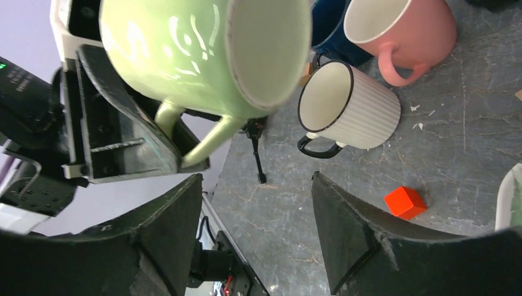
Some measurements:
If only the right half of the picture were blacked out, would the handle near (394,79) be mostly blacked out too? Yes.
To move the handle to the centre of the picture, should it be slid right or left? Left.
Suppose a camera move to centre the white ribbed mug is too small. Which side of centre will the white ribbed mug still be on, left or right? Right.
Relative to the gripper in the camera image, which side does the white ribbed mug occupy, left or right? Right.
